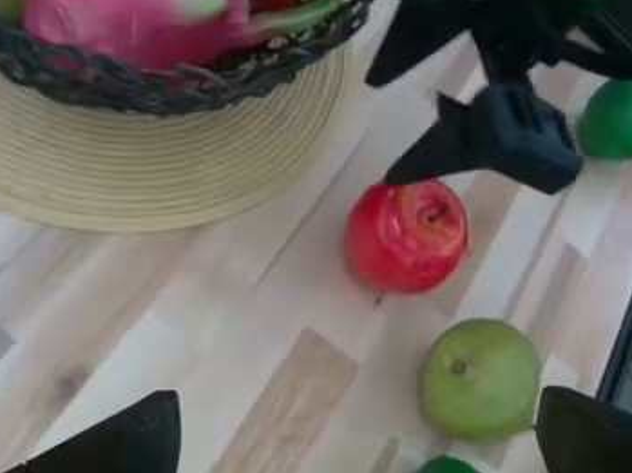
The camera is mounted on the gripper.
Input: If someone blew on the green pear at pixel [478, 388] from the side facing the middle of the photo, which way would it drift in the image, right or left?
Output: right
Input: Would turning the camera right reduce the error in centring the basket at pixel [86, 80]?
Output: no
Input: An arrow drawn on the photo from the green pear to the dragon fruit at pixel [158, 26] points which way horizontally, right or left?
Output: left
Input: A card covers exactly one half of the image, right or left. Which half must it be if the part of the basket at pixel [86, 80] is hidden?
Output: left
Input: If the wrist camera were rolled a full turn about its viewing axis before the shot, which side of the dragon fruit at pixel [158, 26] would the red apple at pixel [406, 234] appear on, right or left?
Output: right
